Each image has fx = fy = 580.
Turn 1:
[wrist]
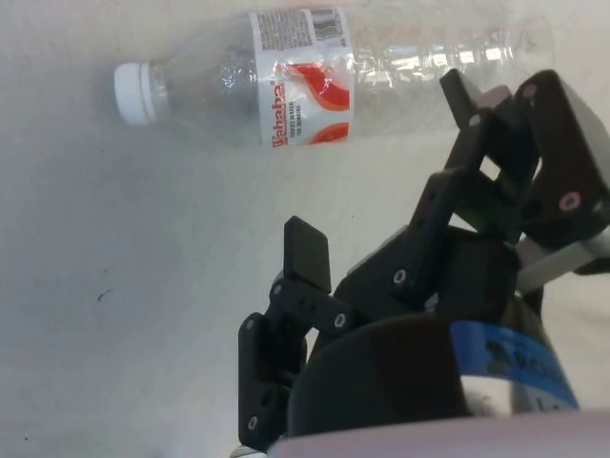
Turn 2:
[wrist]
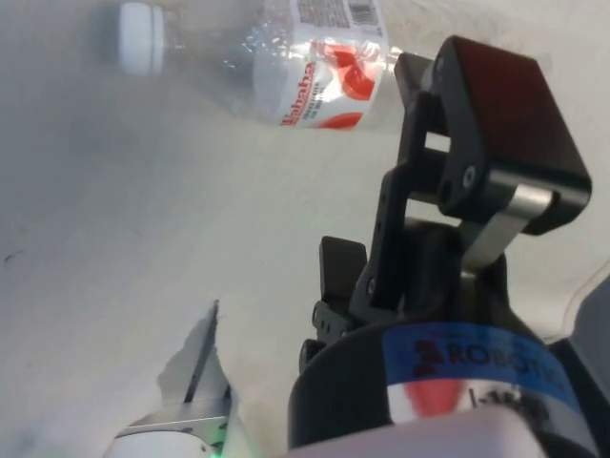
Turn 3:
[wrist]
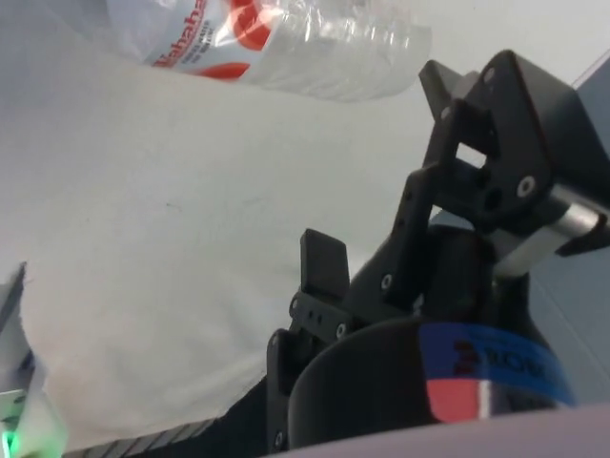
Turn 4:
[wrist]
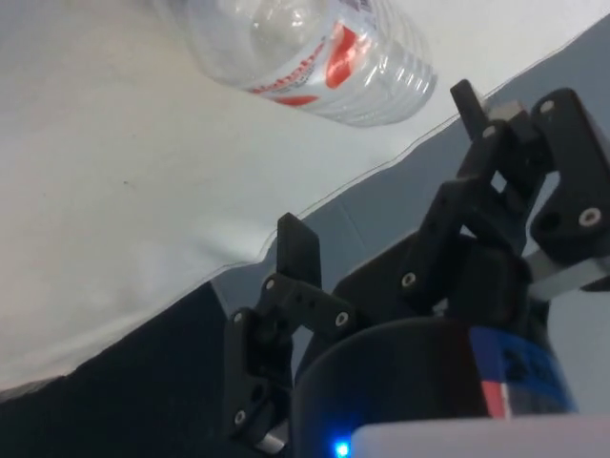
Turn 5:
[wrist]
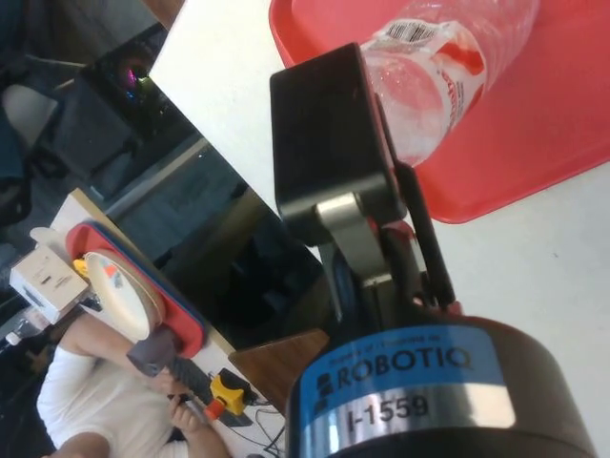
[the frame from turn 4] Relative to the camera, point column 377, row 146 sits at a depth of sixty centimetres.
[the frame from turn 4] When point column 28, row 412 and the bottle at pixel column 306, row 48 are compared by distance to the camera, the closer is the bottle at pixel column 306, row 48.
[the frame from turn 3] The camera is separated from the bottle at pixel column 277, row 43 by twenty-five centimetres.
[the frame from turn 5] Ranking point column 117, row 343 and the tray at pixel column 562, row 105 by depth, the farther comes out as point column 117, row 343.
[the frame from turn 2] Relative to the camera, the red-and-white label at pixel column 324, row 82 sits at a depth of twenty-eight centimetres.
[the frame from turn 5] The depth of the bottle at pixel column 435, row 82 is twenty-nine centimetres.
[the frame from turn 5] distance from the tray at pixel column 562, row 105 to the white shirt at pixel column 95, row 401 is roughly one hundred seventy-one centimetres
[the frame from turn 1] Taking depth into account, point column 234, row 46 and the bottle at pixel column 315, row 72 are four centimetres apart.
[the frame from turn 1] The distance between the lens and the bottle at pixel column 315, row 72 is twenty-eight centimetres.
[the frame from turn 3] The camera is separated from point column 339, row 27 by twenty-seven centimetres.
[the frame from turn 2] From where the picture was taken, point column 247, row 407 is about sixty-two centimetres away.
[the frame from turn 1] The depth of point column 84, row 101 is thirty-four centimetres.
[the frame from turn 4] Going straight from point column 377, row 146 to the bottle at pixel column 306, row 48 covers thirty-eight centimetres.
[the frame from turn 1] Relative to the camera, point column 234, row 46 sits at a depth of twenty-nine centimetres.
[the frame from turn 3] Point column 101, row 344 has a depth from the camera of fifty-four centimetres.
